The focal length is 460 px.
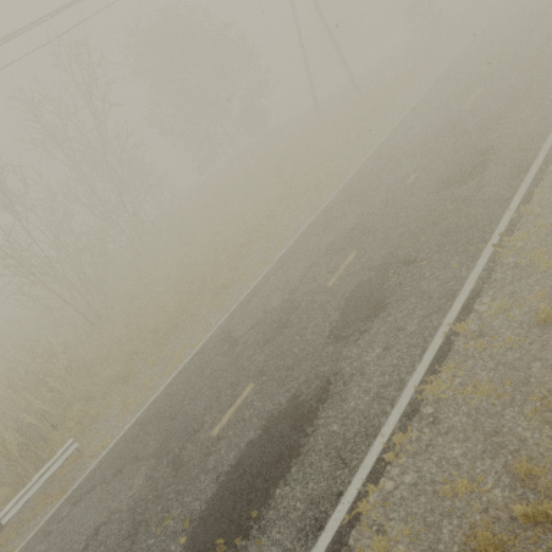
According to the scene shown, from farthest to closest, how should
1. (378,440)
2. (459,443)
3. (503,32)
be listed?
1. (503,32)
2. (378,440)
3. (459,443)

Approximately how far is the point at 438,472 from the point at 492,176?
29.4 ft

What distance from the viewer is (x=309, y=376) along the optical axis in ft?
31.3

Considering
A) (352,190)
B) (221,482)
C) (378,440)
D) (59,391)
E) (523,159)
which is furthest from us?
(352,190)

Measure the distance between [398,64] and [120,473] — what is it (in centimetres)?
3073

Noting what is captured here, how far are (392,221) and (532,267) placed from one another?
473 cm

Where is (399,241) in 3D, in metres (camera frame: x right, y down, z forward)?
(3.11, -0.79, 12.55)

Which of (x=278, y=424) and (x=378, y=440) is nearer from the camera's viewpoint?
(x=378, y=440)

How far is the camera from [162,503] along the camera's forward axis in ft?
27.2

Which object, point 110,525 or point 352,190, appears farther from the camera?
point 352,190

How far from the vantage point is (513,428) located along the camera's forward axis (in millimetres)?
6678

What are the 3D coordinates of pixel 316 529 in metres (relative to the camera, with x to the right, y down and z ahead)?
(0.60, 3.77, 6.44)

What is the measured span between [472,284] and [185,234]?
18833 millimetres

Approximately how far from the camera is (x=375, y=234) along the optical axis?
13621mm

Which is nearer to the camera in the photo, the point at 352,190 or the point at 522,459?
the point at 522,459

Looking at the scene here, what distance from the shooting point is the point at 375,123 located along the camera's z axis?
2499 cm

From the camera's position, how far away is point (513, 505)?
18.8 feet

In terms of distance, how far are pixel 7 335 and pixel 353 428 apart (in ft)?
77.8

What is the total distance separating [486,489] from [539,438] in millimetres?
1030

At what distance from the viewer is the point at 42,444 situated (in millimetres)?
13454
